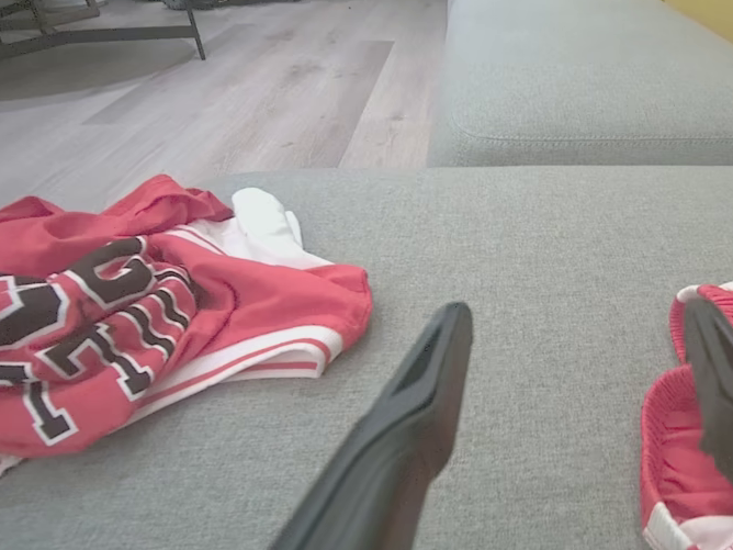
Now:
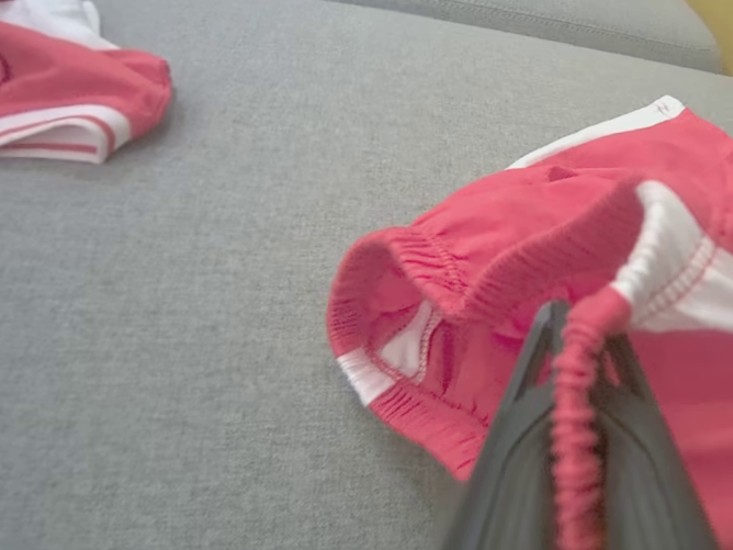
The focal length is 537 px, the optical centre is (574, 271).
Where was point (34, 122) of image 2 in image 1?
[263, 348]
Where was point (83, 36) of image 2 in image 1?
[295, 256]
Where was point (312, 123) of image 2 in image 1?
[490, 306]
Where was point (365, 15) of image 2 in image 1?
[514, 179]
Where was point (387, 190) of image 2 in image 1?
[571, 371]
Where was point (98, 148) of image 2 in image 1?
[316, 364]
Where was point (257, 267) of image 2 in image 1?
[466, 477]
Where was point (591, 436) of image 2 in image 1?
moved
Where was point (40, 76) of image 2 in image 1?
[265, 304]
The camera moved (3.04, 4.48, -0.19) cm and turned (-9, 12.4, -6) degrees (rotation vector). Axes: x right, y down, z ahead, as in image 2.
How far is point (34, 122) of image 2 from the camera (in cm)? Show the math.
Match in image 1: (263, 348)
Lens distortion: too large to triangulate
Depth by eye ≈ 21.7 cm
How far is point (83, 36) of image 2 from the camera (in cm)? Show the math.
Match in image 1: (295, 256)
Lens distortion: too large to triangulate
Depth by eye ≈ 25.8 cm
